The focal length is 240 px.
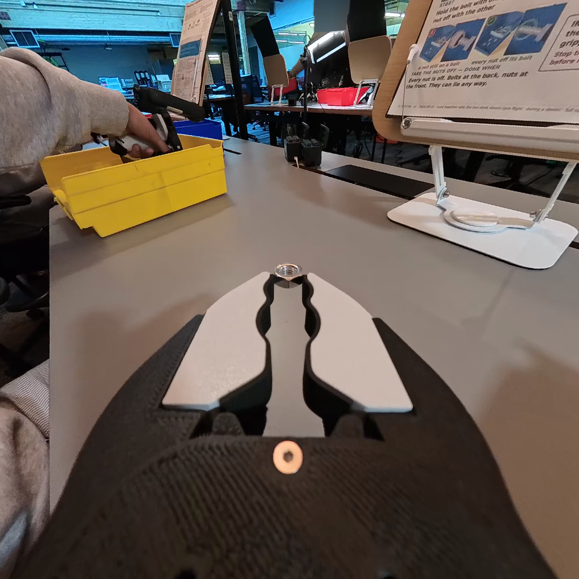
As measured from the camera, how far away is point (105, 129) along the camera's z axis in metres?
0.407

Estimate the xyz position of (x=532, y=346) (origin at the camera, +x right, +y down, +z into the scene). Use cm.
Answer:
(21.8, 5.1, 21.8)

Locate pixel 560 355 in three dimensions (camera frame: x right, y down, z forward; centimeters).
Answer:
(23.3, 5.7, 20.9)

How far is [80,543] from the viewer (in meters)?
0.039

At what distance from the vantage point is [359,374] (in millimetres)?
73

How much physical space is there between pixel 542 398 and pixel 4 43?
8.016m

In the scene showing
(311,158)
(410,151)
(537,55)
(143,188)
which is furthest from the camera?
(410,151)

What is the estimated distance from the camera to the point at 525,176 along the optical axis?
2.299 meters

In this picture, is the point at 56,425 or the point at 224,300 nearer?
the point at 224,300

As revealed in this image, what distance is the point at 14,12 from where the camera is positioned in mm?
4370

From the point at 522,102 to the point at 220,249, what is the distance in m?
0.384

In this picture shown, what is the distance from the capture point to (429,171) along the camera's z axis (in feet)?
8.068

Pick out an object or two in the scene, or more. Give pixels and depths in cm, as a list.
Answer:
- grey table (313, 225): 41.9 cm
- silver hex nut (287, 273): 14.2 cm
- blue bin (200, 128): 85.5 cm

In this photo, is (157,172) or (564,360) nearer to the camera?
(564,360)

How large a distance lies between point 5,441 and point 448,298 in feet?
1.496

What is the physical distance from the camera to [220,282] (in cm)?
31.3

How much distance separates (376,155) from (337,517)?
3938 millimetres

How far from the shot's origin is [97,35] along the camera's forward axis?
4.851 m
